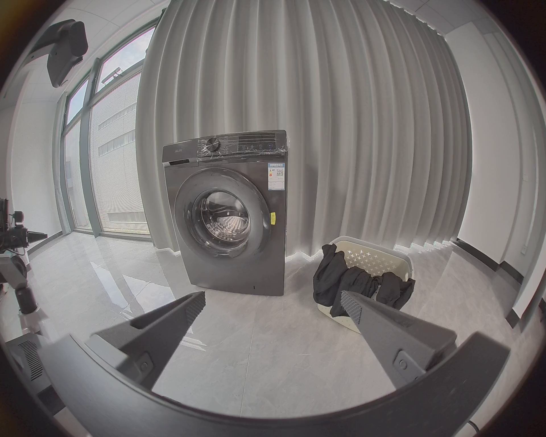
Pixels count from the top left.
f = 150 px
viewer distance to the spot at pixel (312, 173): 98.0cm.
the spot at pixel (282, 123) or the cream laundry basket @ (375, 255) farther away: The spot at pixel (282, 123).
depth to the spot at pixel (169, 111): 83.1cm.
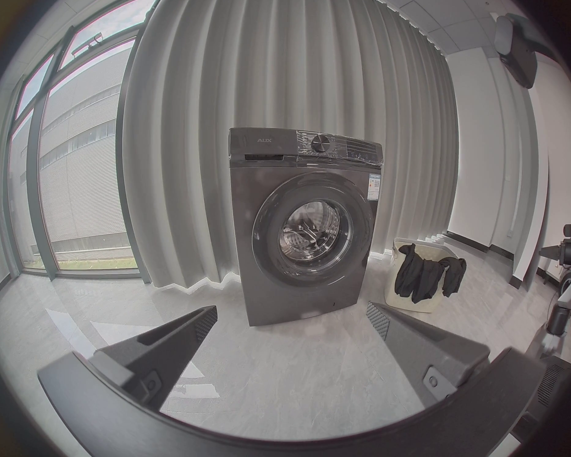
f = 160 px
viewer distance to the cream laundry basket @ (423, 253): 79.6cm.
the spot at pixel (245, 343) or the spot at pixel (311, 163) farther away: The spot at pixel (245, 343).
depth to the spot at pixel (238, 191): 48.8cm.
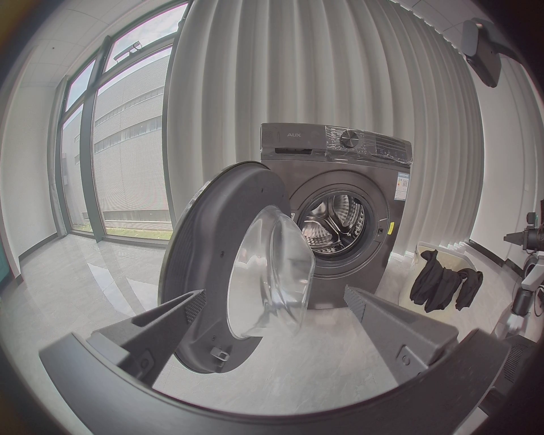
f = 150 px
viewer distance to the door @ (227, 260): 17.8cm.
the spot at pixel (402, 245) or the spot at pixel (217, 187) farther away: The spot at pixel (402, 245).
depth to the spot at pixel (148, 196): 118.2cm.
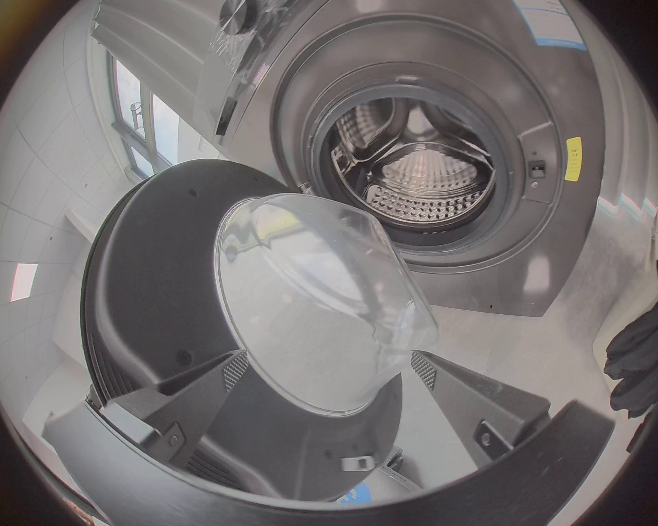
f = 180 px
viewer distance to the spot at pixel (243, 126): 25.0cm.
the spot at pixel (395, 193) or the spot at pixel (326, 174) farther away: The spot at pixel (395, 193).
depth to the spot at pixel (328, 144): 25.2cm.
